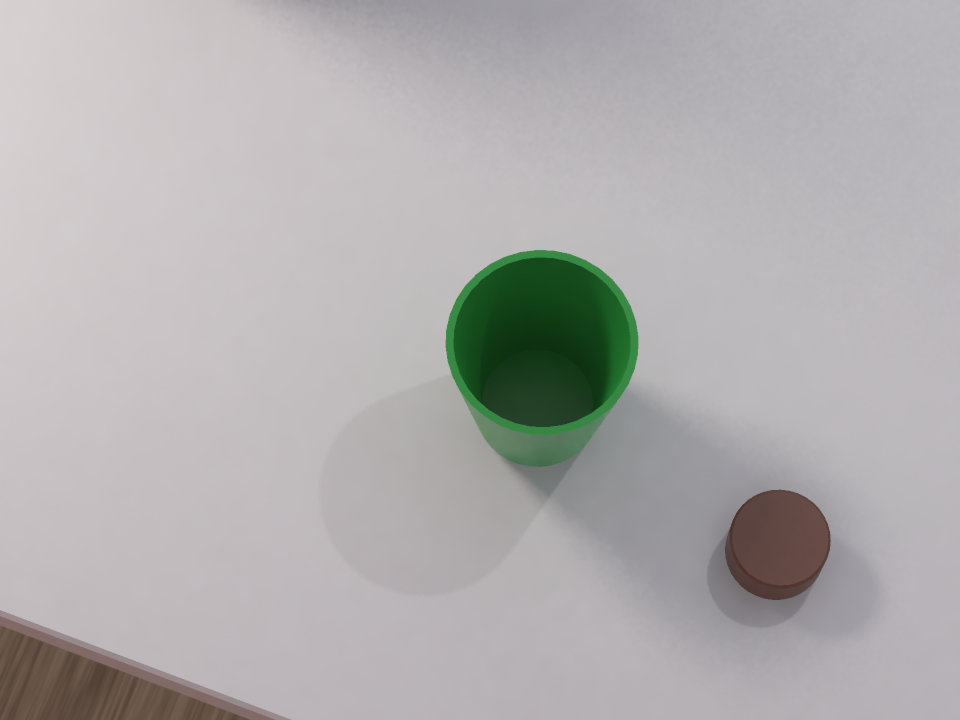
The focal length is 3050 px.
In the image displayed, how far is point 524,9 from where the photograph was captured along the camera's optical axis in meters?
1.286

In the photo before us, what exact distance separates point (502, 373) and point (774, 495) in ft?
0.401

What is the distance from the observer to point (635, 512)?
122.5 centimetres

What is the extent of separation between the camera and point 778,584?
1.193m

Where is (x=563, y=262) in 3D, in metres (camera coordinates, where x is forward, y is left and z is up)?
(1.161, -0.032, 0.037)

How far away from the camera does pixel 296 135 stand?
4.167ft

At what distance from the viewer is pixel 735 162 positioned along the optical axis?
126.7 cm

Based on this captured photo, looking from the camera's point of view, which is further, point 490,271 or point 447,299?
point 447,299

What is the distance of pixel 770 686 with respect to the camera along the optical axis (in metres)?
1.205

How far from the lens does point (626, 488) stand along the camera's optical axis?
1228mm

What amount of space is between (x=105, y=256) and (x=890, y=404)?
1.072ft

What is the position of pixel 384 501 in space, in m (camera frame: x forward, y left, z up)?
(1.226, 0.038, -0.057)

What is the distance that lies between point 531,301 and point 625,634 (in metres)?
0.138

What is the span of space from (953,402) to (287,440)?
0.270 m

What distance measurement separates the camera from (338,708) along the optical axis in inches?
47.35

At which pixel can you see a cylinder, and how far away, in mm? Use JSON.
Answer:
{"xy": [777, 544], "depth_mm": 1197}

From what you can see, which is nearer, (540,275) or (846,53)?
(540,275)
